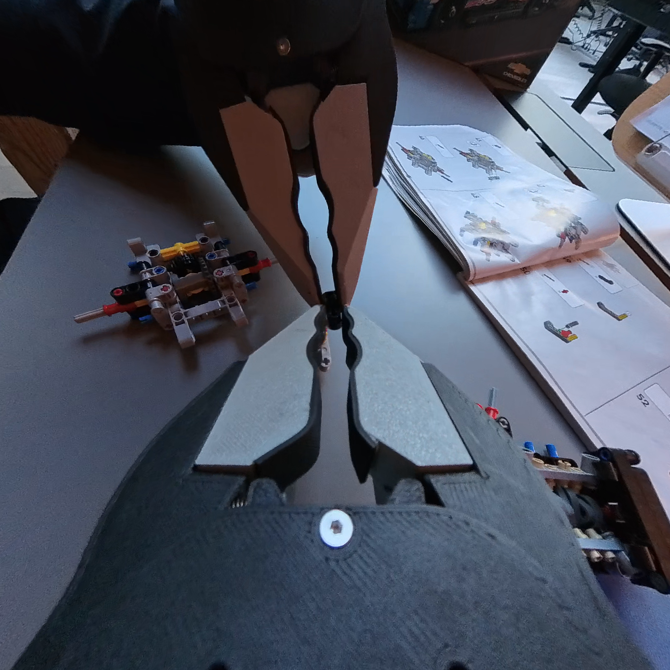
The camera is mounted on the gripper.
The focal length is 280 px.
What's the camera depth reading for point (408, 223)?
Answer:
The scene depth at point (408, 223) is 11.0 inches.
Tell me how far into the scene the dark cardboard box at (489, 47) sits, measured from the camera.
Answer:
In camera coordinates, the dark cardboard box at (489, 47) has a depth of 20.9 inches.
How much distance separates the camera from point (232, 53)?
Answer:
Point (232, 53) has a depth from the camera of 4.4 inches.
